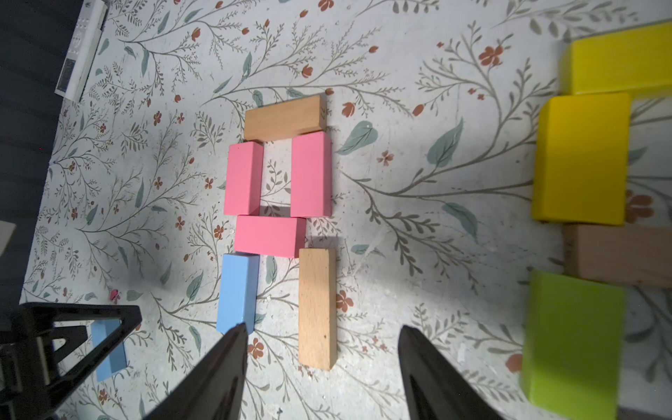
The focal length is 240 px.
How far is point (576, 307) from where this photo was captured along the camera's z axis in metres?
0.111

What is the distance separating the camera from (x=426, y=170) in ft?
0.522

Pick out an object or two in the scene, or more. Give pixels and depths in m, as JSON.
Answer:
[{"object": "tan block", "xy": [317, 305], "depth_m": 0.166}, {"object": "blue block", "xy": [237, 291], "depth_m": 0.195}, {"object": "pink crossbar", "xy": [270, 237], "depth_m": 0.188}]

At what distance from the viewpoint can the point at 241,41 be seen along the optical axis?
0.811ft

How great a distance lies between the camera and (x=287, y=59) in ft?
0.719

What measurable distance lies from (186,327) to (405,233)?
0.226 meters

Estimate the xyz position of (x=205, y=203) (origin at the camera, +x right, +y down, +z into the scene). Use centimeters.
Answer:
(-12.3, -0.3, 24.2)

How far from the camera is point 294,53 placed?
0.217 meters

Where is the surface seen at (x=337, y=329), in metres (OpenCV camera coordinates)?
(0.008, 0.084, 0.172)

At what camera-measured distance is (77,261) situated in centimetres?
33.2

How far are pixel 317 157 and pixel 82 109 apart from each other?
45.3 cm

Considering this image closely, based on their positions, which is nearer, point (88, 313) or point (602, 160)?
point (602, 160)

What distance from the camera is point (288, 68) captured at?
21.8 cm

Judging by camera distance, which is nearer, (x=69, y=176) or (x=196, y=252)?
(x=196, y=252)

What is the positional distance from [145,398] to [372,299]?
26.6 centimetres

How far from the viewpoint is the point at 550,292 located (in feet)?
0.378

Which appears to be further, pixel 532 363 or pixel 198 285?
pixel 198 285

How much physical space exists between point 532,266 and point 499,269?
16 mm
